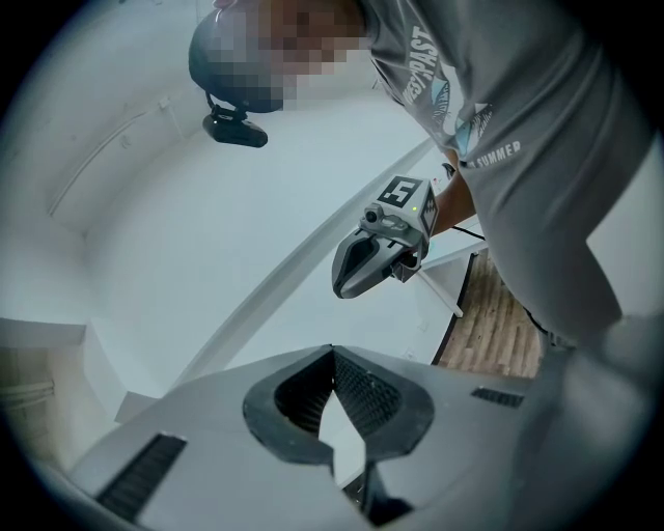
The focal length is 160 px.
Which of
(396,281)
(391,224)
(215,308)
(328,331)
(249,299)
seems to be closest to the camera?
(391,224)

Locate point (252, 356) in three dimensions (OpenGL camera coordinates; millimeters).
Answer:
(-471, -528, -784)

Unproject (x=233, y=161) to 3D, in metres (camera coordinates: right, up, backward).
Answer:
(-0.641, 0.680, -0.801)

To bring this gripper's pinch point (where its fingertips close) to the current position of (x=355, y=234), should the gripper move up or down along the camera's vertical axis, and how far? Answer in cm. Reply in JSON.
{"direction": "up", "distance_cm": 10.2}

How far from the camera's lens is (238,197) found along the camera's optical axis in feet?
2.520

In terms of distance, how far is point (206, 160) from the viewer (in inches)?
29.85

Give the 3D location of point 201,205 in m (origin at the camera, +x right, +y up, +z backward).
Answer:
(-0.748, 0.345, -0.706)

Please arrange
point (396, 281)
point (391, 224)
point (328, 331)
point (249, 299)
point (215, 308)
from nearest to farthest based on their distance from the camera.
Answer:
point (391, 224), point (215, 308), point (249, 299), point (328, 331), point (396, 281)

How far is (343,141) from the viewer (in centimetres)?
107.3

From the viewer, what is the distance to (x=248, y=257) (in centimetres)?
73.6

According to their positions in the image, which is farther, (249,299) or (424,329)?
(424,329)

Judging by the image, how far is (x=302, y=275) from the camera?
94.7 cm

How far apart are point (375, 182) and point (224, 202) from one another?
1036 millimetres

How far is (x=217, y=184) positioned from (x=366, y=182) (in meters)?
0.991

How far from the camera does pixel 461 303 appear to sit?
4.373 feet

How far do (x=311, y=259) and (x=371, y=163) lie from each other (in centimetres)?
91.4

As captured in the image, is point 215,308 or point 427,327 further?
point 427,327

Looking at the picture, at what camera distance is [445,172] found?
1.470 m

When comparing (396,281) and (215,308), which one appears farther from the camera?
(396,281)

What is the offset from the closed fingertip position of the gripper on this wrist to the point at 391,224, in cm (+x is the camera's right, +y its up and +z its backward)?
(7.2, 11.0, -9.2)

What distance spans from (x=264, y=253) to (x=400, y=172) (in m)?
1.360

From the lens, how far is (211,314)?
2.096ft

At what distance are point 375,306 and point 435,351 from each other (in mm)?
786

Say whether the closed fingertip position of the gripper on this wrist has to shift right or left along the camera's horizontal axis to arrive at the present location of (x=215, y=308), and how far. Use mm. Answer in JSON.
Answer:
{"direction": "left", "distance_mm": 586}

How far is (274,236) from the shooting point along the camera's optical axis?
79.1 cm

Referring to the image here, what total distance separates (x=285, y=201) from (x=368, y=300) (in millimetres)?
815

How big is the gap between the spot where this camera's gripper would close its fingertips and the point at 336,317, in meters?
0.889
